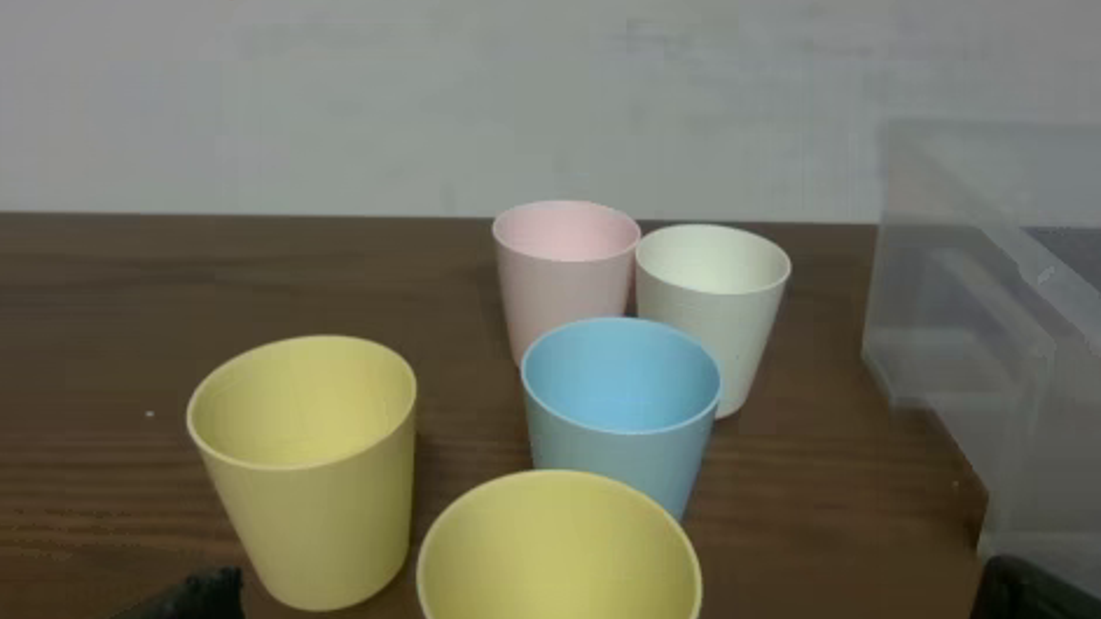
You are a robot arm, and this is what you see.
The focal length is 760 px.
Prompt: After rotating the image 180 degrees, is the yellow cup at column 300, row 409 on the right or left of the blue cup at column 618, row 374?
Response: right

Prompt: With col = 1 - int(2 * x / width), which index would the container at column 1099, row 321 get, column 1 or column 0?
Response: column 0

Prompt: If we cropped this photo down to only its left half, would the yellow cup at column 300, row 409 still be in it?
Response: yes

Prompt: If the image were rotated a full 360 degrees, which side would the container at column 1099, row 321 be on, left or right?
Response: right

